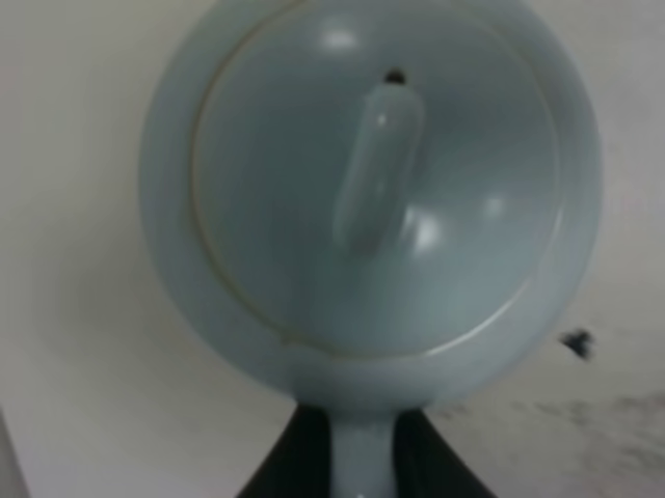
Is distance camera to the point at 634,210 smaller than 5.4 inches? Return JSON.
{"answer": false}
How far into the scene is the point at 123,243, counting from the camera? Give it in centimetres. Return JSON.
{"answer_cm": 26.3}
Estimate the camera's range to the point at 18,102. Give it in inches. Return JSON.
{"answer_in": 10.5}
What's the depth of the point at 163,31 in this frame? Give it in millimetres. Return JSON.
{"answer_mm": 233}
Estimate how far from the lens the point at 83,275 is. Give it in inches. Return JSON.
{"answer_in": 10.8}
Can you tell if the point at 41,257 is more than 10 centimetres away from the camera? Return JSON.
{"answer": true}
